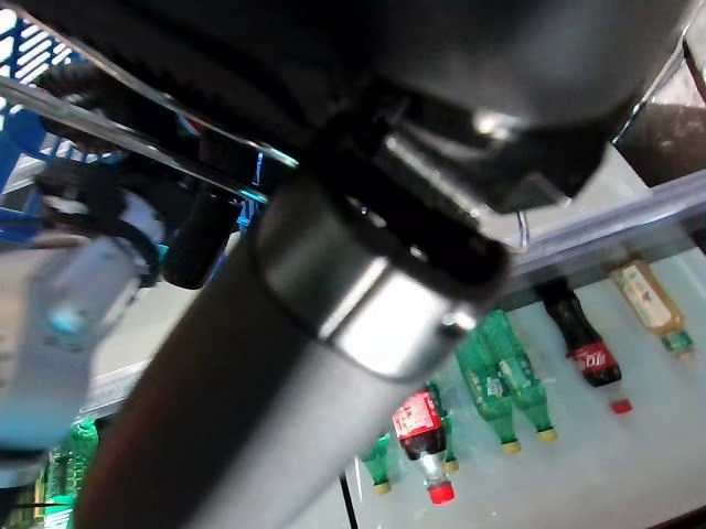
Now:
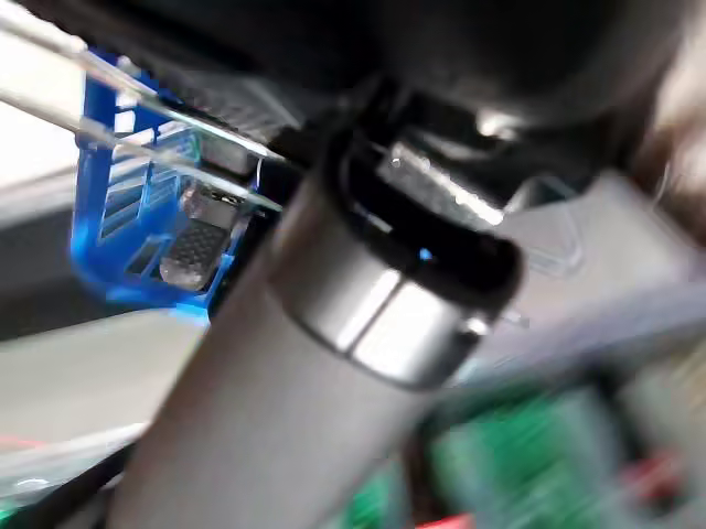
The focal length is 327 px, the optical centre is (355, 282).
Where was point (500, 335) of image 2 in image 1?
hidden
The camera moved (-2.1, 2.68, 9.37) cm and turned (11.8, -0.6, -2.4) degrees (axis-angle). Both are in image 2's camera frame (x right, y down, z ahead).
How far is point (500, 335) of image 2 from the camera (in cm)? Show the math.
Match in image 1: hidden, so can't triangulate
Depth ~ 31.1 cm
